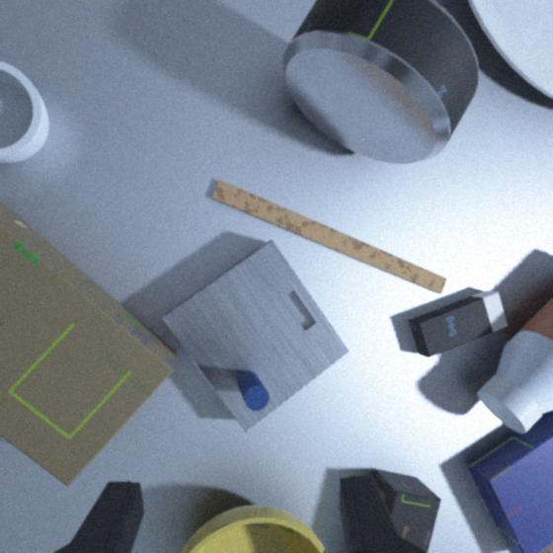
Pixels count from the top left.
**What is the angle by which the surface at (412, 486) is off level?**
Approx. 90°.

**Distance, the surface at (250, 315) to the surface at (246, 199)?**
Approx. 6.2 centimeters.

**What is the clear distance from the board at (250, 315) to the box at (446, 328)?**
Approx. 4.5 centimeters.

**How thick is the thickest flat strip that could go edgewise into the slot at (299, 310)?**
Approx. 0.7 centimeters.

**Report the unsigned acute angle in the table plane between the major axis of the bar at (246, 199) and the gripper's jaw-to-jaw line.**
Approx. 23°.

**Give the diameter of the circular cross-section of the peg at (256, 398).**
Approx. 1.1 centimeters.

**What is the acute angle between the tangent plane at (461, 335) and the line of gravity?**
Approx. 90°.

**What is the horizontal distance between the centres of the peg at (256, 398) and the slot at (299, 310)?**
Approx. 4.4 centimeters.

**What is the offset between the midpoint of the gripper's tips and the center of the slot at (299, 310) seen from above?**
Approx. 5.5 centimeters.

